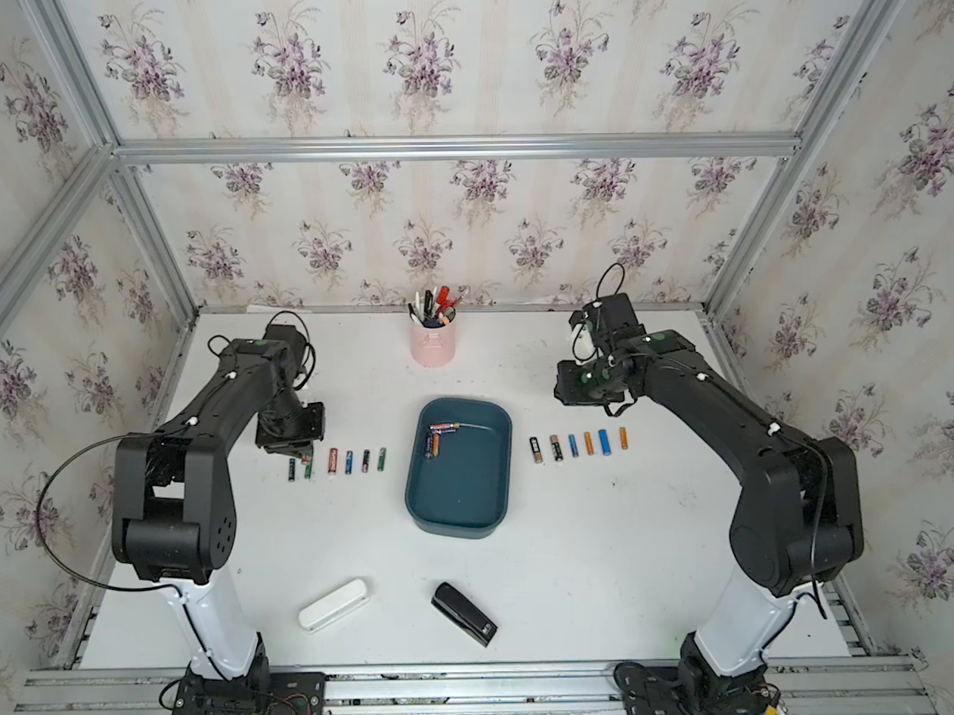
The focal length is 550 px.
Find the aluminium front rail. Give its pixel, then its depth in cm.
(878, 700), 75.5 cm
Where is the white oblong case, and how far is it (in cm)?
(316, 614), 78.9 cm
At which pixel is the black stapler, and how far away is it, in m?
(471, 623), 0.786 m
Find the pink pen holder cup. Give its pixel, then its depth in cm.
(432, 349), 109.3 cm
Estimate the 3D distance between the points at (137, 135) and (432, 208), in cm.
53.1
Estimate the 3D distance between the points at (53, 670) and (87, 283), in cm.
59.7
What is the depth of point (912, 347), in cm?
80.1
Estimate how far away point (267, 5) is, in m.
0.82
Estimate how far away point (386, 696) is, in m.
0.76
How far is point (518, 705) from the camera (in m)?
0.75
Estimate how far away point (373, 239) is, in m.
1.13
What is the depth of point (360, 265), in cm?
118.6
